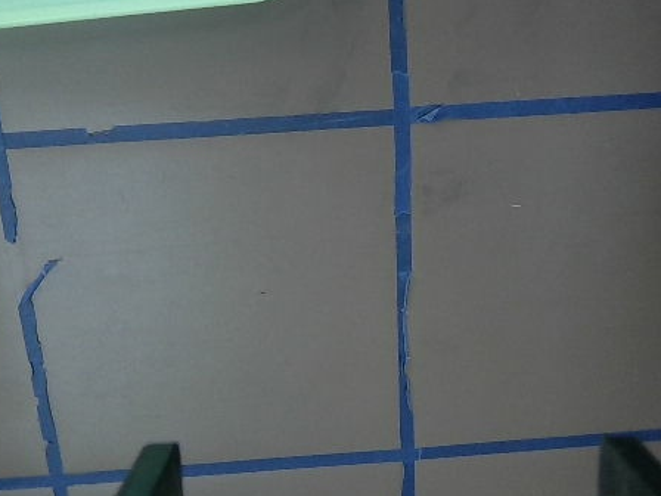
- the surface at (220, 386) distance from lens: 47 cm
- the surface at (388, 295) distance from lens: 45 cm
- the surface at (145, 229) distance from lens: 43 cm
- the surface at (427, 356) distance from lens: 47 cm
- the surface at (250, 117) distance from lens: 41 cm
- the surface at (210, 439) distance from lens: 48 cm
